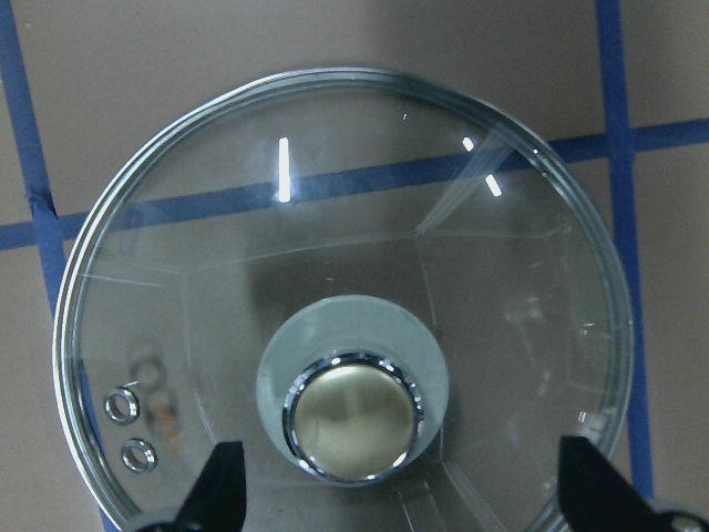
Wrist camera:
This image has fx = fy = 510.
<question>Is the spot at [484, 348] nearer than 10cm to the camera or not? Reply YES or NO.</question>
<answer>NO.</answer>
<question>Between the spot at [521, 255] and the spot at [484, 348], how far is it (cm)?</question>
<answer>4.3cm.</answer>
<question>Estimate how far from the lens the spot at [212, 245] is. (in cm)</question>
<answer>21.1cm.</answer>
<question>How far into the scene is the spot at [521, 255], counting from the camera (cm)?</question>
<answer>21.6cm.</answer>
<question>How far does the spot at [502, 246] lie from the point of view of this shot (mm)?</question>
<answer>216mm.</answer>
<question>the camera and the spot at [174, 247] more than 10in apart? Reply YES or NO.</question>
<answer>NO.</answer>
